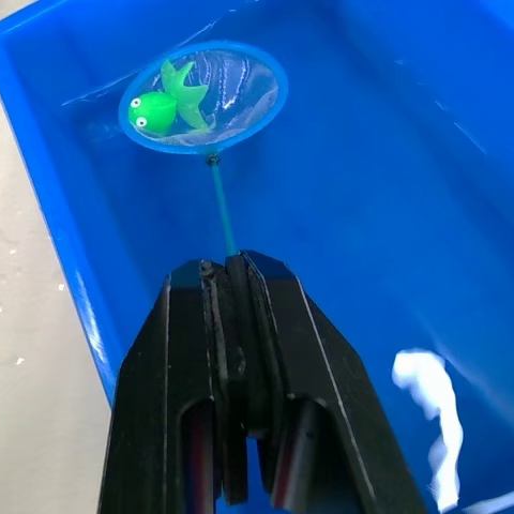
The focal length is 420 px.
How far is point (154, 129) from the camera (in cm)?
18.7
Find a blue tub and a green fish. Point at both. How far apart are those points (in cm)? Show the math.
Blue tub: at (452, 157), depth ≈ 18.9 cm
Green fish: at (154, 111), depth ≈ 18.8 cm
Difference across the image ≈ 13.6 cm
Depth difference = 18.9 - 18.8 = 0.1 cm
Straight-line distance = sqrt(difference across the image^2 + depth difference^2) = sqrt(13.6^2 + 0.1^2) = 13.6 cm
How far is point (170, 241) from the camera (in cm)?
20.2
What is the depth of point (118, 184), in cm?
22.2
